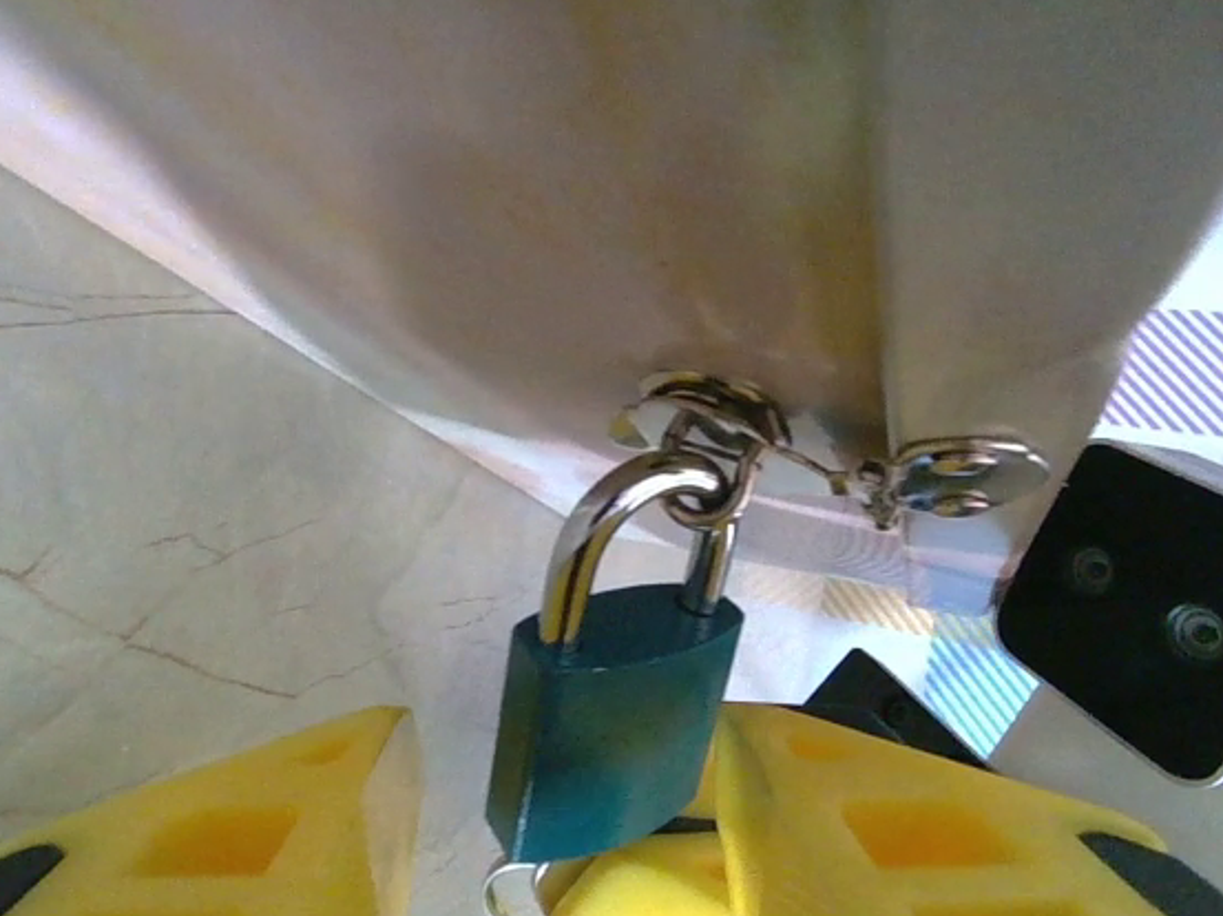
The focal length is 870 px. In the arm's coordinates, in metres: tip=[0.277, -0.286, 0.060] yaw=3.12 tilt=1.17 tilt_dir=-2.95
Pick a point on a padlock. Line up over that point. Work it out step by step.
Padlock: at (618, 673)
Where the gripper would land: (565, 749)
Gap right in the image ≈ -0.003 m
Gap up in the image ≈ 0.013 m
Image right, in the arm's axes = (cos(yaw), sin(yaw)) = (cos(3.12), sin(3.12)) = (-1.000, 0.022)
Image up, in the arm's axes = (-sin(yaw), cos(yaw)) = (-0.022, -1.000)
Move = gap right × image right + gap up × image up = -0.003 × (-1.000, 0.022) + 0.013 × (-0.022, -1.000) = (0.003, -0.013) m
Target = tip + move = (0.277, -0.286) + (0.003, -0.013) = (0.280, -0.299) m
Distance to move = √(0.003² + (-0.013)²) = 0.013 m
Lined up before moving (within 0.02 m)? 0.013 < 0.02, so yes
